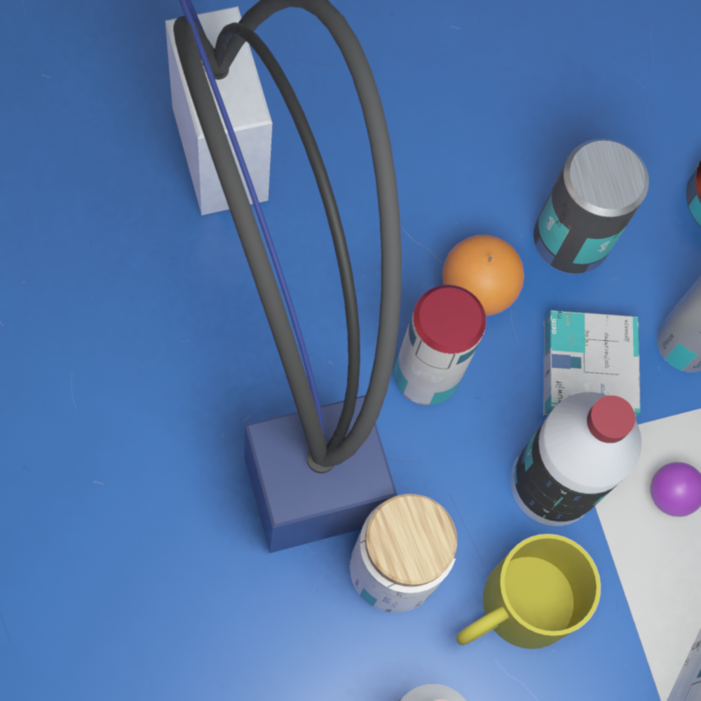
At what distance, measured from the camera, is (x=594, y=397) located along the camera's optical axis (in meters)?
0.976

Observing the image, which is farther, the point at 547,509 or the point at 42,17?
the point at 42,17

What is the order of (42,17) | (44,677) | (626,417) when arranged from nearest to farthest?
1. (626,417)
2. (44,677)
3. (42,17)

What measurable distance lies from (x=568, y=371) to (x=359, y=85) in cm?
35.6

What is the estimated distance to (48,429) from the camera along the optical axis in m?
1.082

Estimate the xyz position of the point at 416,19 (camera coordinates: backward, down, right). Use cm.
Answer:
(-123.1, -29.3, 5.8)

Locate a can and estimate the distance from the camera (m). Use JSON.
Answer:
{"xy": [590, 205], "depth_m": 1.048}

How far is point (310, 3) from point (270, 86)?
325mm

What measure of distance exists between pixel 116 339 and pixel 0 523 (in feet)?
0.559

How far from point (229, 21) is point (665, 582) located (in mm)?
547

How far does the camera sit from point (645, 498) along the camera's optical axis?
43.34 inches

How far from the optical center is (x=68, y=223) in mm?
1140

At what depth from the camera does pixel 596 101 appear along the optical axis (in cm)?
121.8

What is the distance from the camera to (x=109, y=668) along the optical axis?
1026mm

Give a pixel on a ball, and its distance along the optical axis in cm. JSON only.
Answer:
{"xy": [676, 489], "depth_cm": 106.2}

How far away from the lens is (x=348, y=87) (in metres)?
1.203

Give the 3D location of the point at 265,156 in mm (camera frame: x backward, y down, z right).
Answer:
(-1083, -151, -66)

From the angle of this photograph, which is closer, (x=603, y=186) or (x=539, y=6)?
(x=603, y=186)

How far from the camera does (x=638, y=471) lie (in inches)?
43.61
